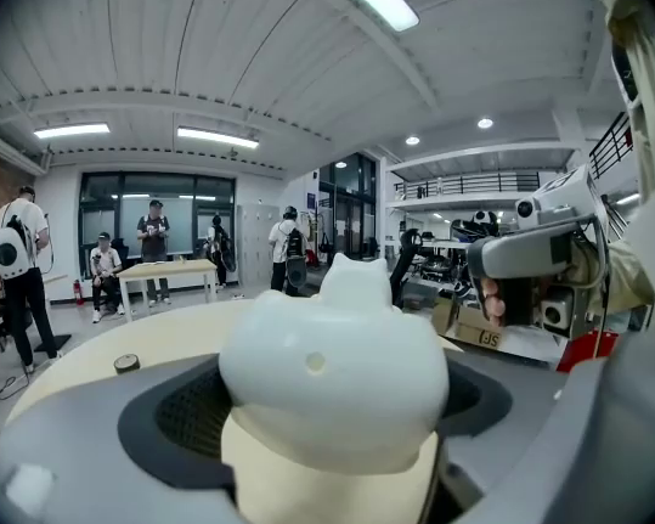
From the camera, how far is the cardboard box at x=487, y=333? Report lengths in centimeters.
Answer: 118.4
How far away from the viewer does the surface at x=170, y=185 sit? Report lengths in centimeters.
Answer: 323.8
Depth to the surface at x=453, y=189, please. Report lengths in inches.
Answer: 249.1
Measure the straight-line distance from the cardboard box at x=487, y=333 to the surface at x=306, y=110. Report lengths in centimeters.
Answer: 345.1
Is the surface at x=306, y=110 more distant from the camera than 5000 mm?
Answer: no
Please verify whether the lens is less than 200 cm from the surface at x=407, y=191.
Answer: no
